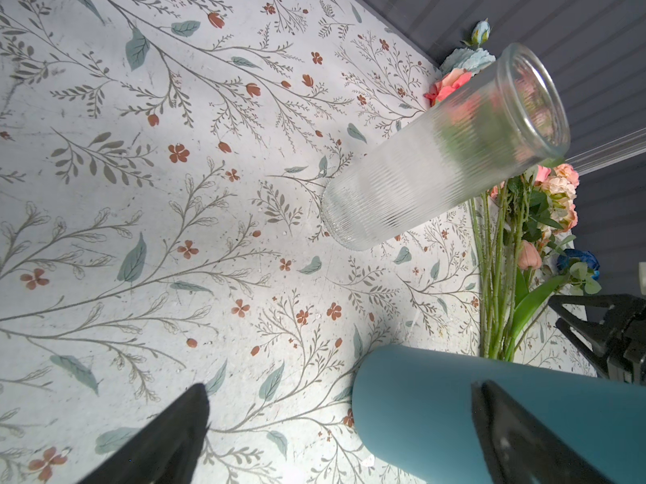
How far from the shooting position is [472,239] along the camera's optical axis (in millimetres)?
427

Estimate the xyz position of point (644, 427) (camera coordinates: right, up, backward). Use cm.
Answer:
(14.2, -7.7, -10.9)

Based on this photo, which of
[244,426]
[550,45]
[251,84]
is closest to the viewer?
[244,426]

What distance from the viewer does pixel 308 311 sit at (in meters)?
0.266

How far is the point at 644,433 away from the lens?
0.108 metres

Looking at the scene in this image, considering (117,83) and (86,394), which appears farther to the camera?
(117,83)

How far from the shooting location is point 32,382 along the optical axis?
6.94 inches

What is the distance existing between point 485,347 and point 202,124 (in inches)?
17.23

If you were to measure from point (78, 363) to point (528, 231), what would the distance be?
57.0cm

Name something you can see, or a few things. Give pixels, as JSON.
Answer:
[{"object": "vase", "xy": [542, 410]}]

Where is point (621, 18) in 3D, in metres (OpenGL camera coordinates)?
(0.484, 0.339, -0.406)

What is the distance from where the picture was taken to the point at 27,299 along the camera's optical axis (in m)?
0.183

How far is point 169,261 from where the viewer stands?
0.223m

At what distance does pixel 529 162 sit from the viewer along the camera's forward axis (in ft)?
0.502

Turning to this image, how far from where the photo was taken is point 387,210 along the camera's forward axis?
9.14 inches

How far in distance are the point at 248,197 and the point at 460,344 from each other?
323 millimetres

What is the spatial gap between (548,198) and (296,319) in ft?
1.655

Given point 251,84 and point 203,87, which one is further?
point 251,84
